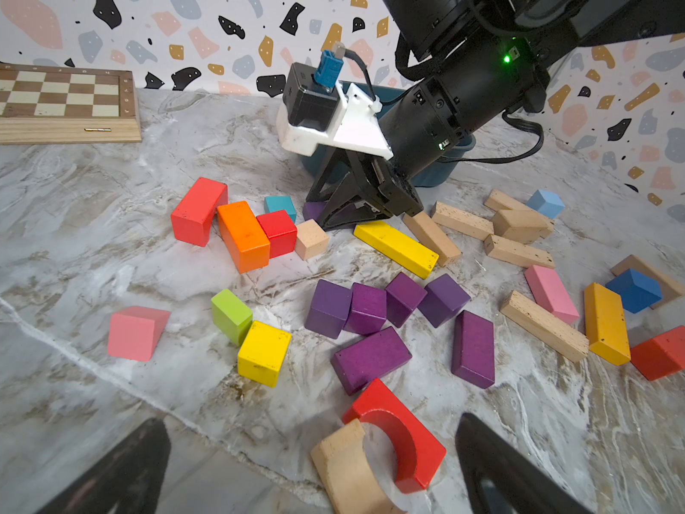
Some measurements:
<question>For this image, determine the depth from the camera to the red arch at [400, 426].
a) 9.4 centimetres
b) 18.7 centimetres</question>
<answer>b</answer>
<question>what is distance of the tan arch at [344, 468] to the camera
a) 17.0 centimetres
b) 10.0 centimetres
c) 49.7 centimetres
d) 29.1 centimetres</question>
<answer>a</answer>
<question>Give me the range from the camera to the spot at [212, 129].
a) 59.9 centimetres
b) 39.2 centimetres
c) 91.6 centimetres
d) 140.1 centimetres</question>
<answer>b</answer>
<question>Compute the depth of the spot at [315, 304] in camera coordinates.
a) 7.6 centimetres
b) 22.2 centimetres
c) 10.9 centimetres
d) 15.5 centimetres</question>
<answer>b</answer>
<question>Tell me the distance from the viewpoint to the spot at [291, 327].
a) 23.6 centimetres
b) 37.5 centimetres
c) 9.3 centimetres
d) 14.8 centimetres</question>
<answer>a</answer>
